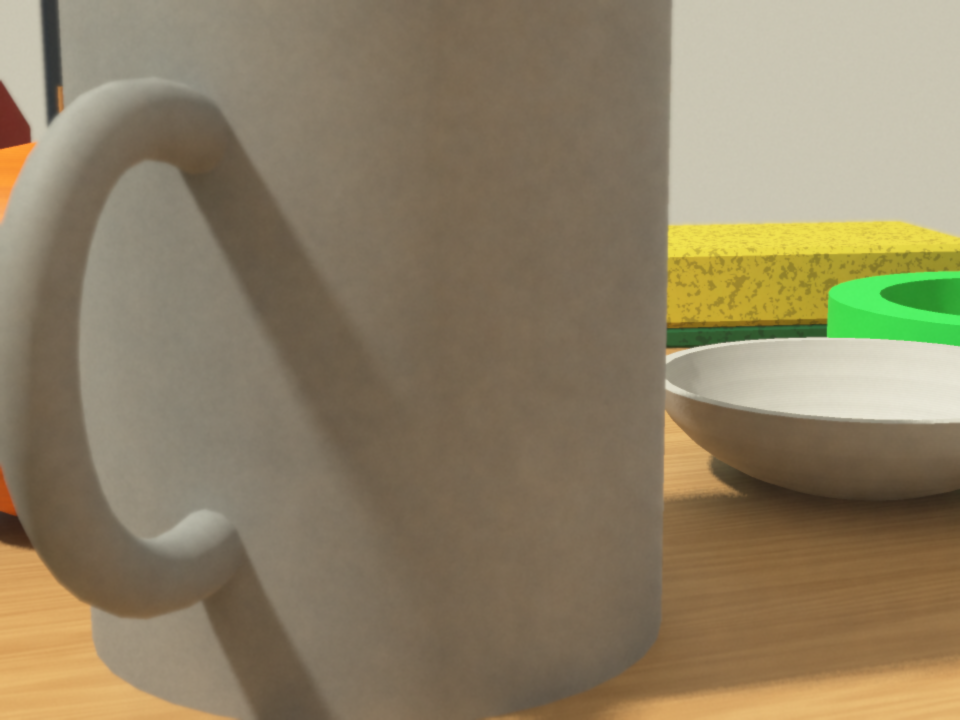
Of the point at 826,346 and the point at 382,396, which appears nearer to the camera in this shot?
the point at 382,396

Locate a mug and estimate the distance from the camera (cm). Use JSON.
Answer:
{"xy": [347, 348], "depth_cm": 20.4}

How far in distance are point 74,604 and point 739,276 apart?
26.8 centimetres

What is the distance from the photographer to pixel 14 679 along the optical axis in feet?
0.759

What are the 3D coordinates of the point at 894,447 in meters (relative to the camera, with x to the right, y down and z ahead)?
(0.076, 0.016, 0.295)

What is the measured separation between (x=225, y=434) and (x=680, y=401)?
0.428 feet

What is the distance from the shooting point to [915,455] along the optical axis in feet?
0.973

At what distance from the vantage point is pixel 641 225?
0.735 feet

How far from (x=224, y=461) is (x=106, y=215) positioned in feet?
0.122

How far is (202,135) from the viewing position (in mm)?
198

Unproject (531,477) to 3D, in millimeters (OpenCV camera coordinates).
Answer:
(7, 16, 214)

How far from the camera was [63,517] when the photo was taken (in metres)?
0.182

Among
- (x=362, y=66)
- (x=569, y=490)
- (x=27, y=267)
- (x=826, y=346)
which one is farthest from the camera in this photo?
(x=826, y=346)

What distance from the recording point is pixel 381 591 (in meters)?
0.211

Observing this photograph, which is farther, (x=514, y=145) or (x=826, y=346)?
(x=826, y=346)

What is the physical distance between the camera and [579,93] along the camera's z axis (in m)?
0.209

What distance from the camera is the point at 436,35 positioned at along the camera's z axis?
7.80 inches

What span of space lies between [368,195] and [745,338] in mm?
298
